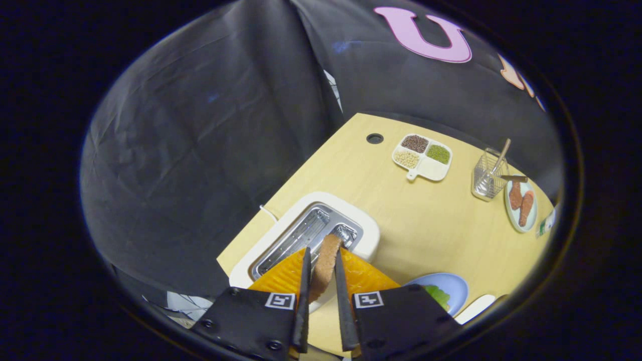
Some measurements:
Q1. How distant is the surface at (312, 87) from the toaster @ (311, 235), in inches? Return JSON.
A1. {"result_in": 26.2}

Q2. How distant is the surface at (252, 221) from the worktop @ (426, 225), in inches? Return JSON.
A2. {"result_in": 17.8}

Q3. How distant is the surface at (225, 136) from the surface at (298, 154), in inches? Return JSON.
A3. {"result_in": 13.2}

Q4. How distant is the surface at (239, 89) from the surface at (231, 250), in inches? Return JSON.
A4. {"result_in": 23.2}

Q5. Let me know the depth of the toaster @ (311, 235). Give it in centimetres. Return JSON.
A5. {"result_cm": 19.2}

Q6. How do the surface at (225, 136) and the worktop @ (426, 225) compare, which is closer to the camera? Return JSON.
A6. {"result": "worktop @ (426, 225)"}

